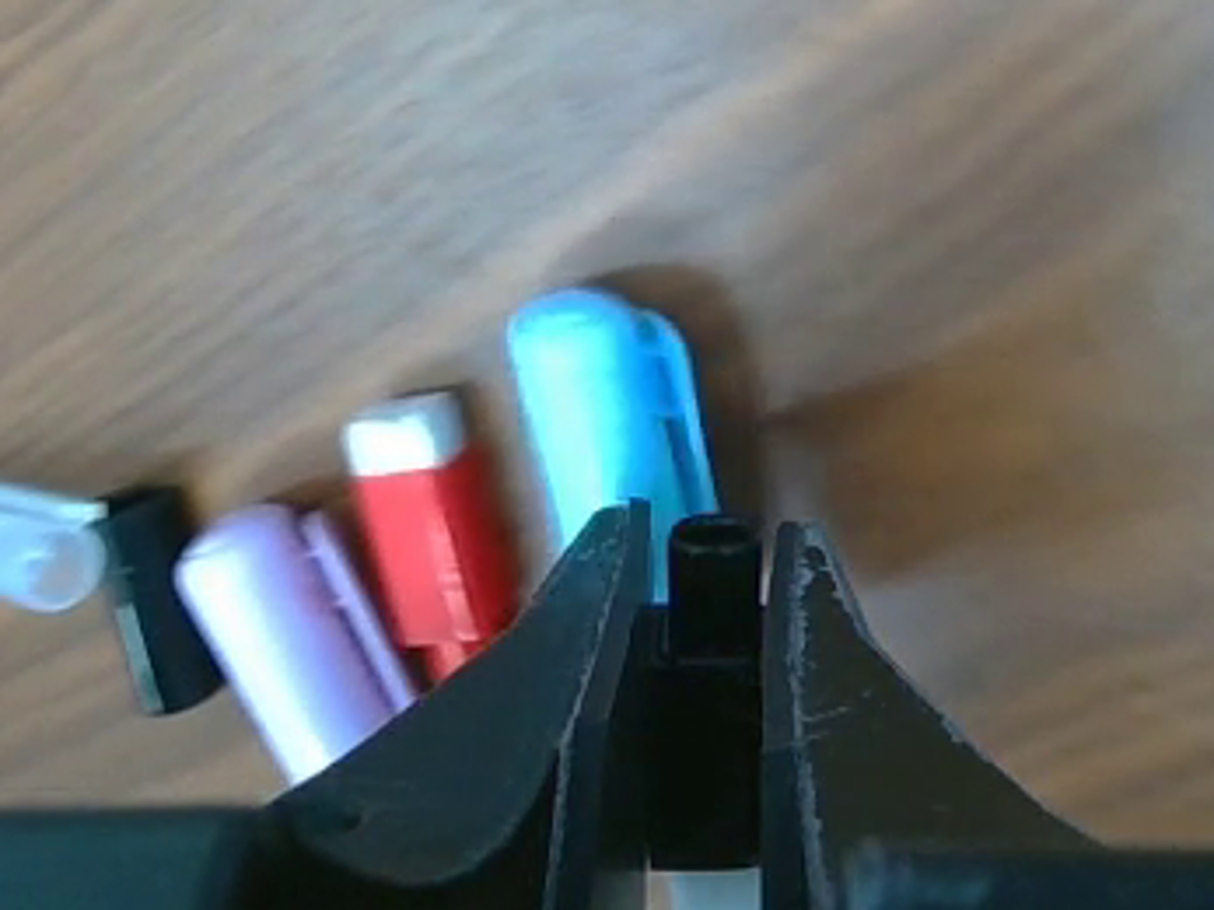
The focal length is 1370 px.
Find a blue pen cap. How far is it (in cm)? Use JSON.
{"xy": [603, 369], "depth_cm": 15.4}
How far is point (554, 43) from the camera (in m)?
0.161
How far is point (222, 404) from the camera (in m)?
0.183
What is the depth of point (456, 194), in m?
0.169
